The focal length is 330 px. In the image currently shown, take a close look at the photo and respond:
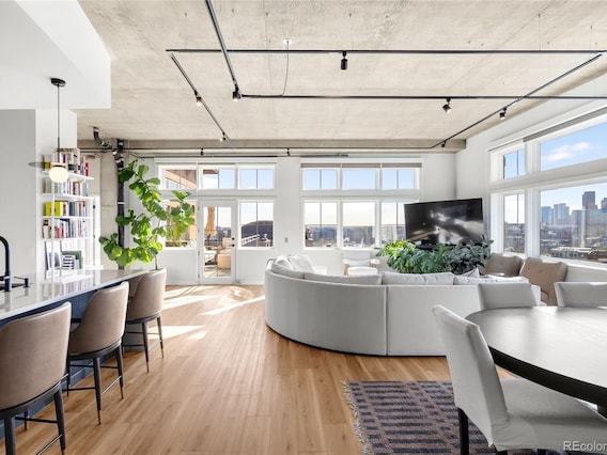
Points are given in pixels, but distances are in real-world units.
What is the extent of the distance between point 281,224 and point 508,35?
18.6 feet

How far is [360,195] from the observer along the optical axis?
8.20 m

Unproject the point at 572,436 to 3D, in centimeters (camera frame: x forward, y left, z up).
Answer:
(147, -114, -89)

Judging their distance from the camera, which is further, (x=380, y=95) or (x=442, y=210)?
(x=442, y=210)

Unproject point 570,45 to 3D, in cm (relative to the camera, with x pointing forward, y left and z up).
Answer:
(369, -286, 196)

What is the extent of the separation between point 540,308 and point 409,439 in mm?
1243

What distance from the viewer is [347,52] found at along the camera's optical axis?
3.31 meters

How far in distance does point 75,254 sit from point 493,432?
17.0 feet

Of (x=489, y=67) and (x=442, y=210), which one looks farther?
(x=442, y=210)

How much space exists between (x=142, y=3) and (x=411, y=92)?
3.53m

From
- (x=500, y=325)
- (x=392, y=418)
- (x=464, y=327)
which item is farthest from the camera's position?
(x=392, y=418)

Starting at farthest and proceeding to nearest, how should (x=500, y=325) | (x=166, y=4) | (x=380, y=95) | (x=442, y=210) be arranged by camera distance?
(x=442, y=210) → (x=380, y=95) → (x=166, y=4) → (x=500, y=325)

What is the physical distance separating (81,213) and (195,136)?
288cm

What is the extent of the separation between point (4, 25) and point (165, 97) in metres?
2.72

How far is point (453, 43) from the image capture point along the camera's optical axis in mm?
3522

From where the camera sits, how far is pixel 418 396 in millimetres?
2692

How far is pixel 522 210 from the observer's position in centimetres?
630

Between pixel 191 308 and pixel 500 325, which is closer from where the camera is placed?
pixel 500 325

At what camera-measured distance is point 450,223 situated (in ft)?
24.1

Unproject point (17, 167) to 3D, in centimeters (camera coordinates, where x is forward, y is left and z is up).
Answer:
(427, 381, 80)

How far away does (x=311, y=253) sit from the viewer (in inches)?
321

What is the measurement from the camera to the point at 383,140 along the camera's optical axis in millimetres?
7609

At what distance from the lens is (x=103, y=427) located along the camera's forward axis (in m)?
2.23
